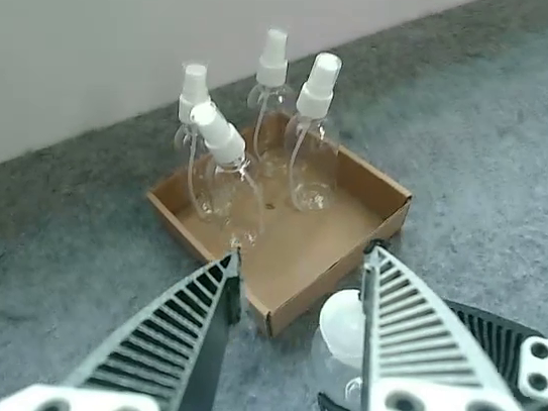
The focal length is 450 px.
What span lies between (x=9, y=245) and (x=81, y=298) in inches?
3.74

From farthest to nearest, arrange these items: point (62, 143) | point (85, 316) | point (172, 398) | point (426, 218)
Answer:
point (62, 143)
point (426, 218)
point (85, 316)
point (172, 398)

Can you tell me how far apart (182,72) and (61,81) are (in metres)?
0.12

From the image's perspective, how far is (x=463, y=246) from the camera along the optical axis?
0.37 m

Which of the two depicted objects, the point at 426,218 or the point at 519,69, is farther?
the point at 519,69

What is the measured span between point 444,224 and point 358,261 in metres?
0.09

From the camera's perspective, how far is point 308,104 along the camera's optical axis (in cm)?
31.7

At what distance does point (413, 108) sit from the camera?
47.9 cm

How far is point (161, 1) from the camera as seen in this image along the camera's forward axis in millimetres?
427

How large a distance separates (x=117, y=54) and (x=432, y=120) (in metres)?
0.32

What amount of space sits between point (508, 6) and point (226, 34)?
37.3 cm

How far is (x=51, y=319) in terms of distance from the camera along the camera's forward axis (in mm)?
350

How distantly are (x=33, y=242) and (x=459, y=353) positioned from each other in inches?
15.53

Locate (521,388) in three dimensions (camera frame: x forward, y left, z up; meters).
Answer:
(0.148, -0.078, -0.057)

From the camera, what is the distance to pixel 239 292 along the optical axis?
12.8cm

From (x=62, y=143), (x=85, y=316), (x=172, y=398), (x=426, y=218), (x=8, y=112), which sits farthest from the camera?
(x=62, y=143)

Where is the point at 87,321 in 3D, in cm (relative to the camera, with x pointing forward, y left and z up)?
(34.7, 14.3, -8.9)

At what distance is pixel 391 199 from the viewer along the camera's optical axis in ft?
1.20

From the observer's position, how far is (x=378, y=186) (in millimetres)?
369

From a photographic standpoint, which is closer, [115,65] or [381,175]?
[381,175]

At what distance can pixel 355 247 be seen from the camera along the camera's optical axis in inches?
13.13

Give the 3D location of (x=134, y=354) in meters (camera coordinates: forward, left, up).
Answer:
(0.093, 0.028, -0.030)

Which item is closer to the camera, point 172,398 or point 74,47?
point 172,398
